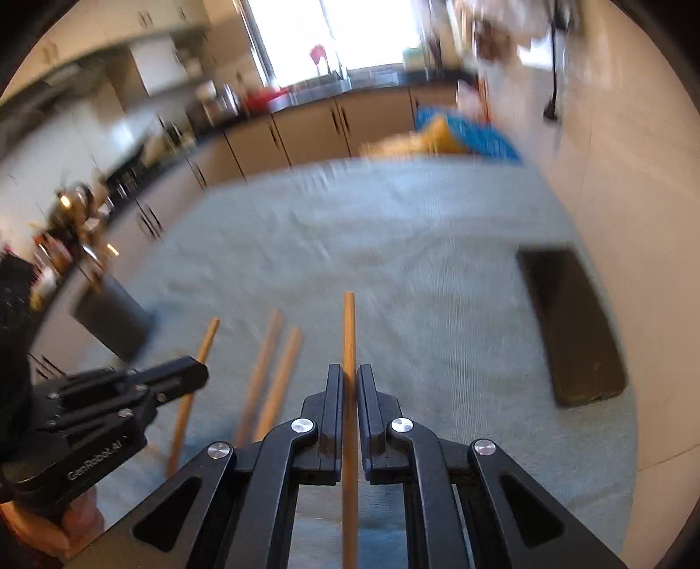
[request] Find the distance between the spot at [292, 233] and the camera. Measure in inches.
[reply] 13
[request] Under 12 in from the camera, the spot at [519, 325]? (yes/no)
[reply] Yes
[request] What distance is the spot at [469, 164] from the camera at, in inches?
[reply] 14
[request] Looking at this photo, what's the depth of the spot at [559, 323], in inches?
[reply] 6
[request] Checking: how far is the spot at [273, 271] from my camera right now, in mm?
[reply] 288
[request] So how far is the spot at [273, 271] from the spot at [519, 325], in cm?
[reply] 25
